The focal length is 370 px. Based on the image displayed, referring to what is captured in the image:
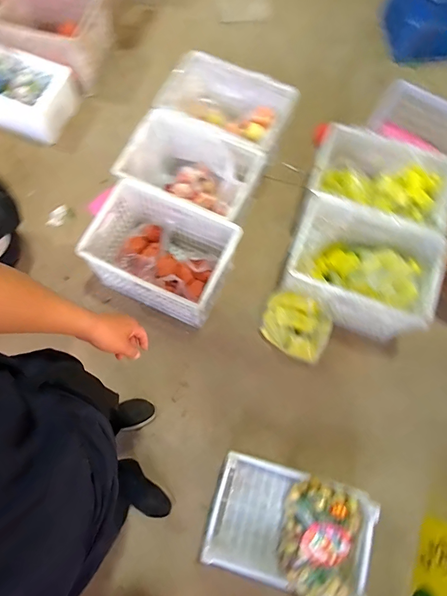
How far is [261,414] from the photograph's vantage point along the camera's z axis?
1367mm

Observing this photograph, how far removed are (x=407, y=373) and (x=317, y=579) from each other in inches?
30.58

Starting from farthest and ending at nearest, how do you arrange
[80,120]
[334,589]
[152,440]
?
[80,120]
[152,440]
[334,589]

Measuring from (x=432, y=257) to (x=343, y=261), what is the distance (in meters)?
0.35

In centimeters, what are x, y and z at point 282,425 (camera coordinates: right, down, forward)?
(21.7, 47.5, 135.4)

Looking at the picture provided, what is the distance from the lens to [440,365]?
1405mm

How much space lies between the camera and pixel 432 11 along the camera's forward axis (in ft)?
5.83

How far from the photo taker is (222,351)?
1415mm

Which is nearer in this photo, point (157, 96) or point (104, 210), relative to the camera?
point (104, 210)

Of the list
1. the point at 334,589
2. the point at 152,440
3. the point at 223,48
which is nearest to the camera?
the point at 334,589

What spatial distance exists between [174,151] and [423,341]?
1.21 metres

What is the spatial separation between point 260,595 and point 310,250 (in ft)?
3.83

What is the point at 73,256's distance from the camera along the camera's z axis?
1464 mm

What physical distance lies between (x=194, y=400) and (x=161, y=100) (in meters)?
1.20

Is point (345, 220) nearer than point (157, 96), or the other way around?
point (345, 220)

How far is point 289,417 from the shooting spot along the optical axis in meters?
1.36

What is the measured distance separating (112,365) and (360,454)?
985 mm

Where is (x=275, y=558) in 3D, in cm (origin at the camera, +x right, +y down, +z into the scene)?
(16.7, 84.9, 116.6)

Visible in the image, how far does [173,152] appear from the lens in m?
1.48

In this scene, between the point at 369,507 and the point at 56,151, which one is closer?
the point at 369,507

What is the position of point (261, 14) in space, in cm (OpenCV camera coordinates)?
(17.8, -135.4, 181.0)

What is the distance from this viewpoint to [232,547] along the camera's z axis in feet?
3.87

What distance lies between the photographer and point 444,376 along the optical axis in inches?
54.94
